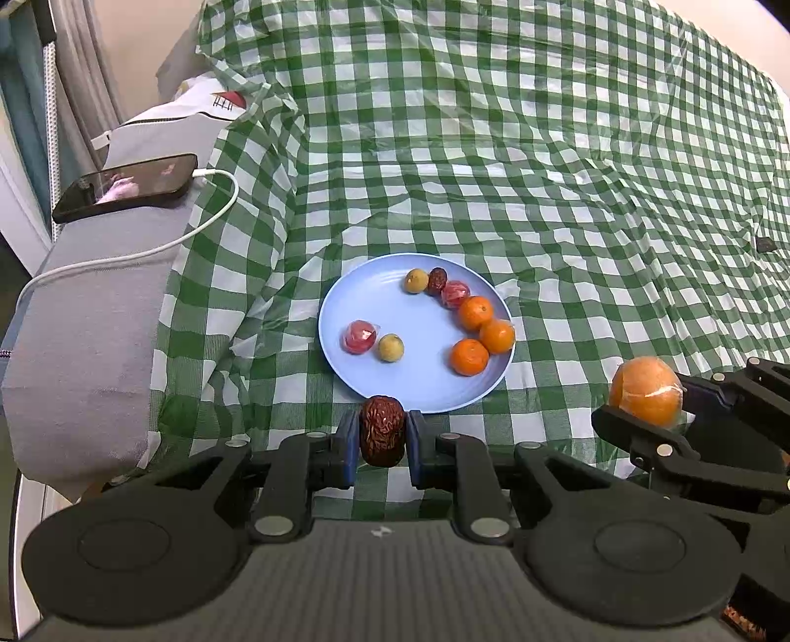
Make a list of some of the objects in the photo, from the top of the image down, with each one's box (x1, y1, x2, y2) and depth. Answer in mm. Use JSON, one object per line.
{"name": "green checkered tablecloth", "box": [150, 0, 790, 474], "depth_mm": 593}
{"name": "black smartphone", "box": [52, 154, 198, 224], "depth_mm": 282}
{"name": "light blue plate", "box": [318, 253, 514, 413], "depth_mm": 350}
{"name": "small yellow-brown fruit", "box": [404, 269, 429, 294], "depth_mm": 405}
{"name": "small yellow-brown fruit", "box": [378, 334, 404, 362], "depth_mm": 349}

